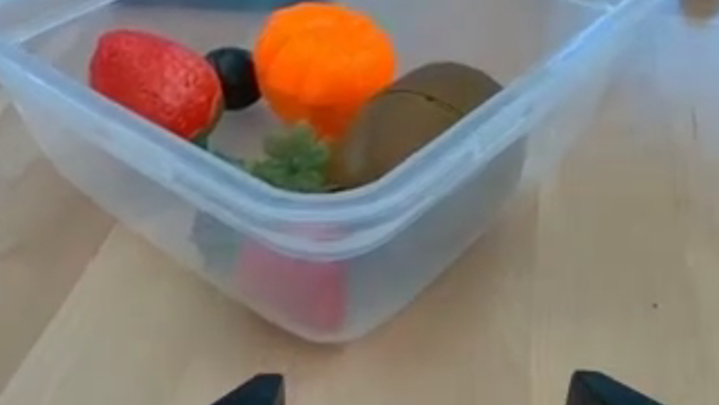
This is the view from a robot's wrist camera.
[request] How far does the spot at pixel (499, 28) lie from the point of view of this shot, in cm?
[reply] 27.9 centimetres
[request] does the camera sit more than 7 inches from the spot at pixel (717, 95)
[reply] yes
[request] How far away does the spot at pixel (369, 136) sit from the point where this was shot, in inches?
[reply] 8.1 inches
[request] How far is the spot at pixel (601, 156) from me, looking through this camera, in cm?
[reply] 27.5 centimetres
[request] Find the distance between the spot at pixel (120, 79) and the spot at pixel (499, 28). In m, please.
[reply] 0.138 metres
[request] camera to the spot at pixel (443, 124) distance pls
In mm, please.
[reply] 200 millimetres
